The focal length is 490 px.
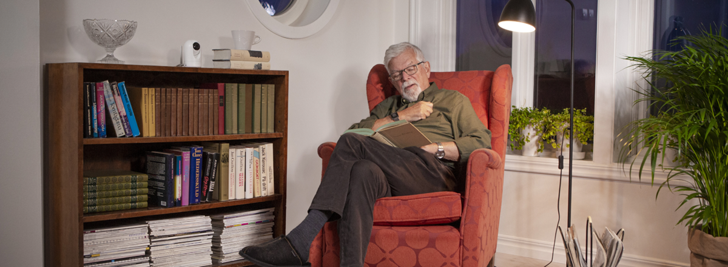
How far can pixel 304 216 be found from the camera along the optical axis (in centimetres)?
287

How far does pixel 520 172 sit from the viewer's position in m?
2.79

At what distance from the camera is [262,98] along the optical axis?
2197 millimetres

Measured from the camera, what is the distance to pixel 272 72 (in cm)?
216

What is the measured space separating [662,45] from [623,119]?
416 mm

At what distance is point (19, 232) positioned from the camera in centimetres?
168

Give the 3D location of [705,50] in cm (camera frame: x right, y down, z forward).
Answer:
(139, -34, 198)

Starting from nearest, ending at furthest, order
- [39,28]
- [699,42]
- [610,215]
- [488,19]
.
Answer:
1. [39,28]
2. [699,42]
3. [610,215]
4. [488,19]

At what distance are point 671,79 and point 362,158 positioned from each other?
1341 mm

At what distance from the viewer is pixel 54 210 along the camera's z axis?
1.81m

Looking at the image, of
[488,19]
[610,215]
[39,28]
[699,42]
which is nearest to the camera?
[39,28]

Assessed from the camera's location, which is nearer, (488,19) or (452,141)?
(452,141)

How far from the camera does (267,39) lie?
2.56 meters

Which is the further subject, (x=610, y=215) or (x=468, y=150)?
(x=610, y=215)

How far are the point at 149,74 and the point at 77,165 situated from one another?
0.56 meters

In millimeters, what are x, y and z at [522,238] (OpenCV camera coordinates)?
(910, 603, 2807)

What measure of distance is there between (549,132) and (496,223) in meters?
0.82

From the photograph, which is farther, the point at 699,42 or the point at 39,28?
the point at 699,42

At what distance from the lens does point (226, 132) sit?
2115mm

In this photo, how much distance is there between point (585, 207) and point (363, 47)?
5.28ft

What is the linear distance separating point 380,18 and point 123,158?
1.82m

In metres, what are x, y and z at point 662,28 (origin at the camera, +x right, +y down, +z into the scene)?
(1.52, -0.53, 2.47)

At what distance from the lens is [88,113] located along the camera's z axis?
1.75 m
